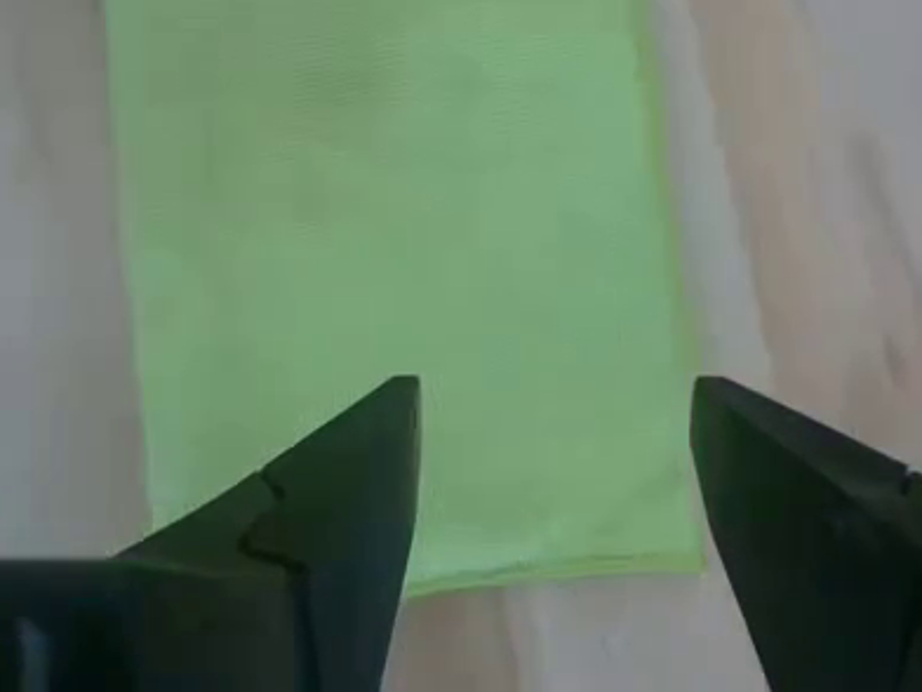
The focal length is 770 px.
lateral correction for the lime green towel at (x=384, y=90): left
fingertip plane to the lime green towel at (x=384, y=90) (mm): 125
